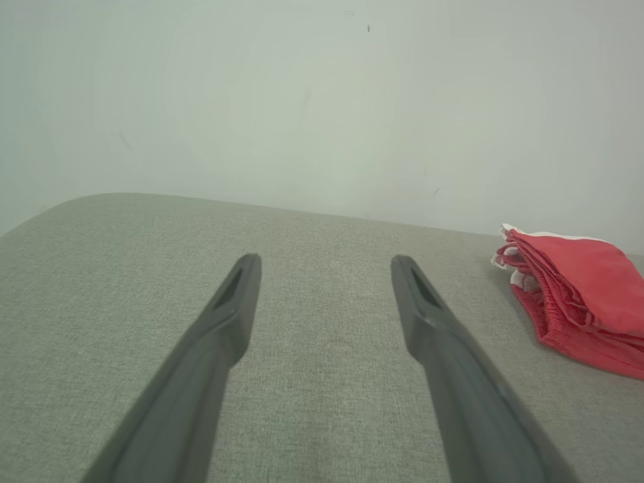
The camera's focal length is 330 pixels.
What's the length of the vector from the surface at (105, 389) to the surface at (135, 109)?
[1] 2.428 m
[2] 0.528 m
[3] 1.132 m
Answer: 2
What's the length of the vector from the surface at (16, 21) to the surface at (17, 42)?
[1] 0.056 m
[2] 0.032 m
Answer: 2
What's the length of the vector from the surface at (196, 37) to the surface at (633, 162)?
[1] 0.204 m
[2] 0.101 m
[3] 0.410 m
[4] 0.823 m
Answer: 4
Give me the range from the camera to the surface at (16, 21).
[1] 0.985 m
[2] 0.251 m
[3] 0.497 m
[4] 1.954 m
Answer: 3
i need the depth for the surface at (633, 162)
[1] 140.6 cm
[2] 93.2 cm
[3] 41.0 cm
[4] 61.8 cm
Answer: 4
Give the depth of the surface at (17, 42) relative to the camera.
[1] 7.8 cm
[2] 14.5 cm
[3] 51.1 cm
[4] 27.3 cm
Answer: 3
